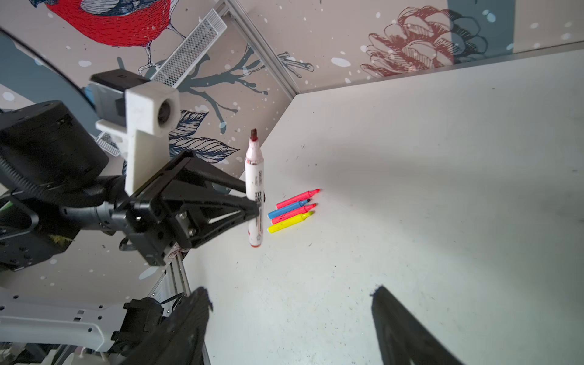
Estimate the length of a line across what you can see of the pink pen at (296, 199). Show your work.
Physical size ≈ 11.5 cm
Opposite edges: (276, 207), (320, 190)
Size in pixels = √((320 - 276)² + (207 - 190)²) = 47 px
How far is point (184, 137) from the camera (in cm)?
68.1
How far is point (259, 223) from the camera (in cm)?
20.1
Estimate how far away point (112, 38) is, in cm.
54.1
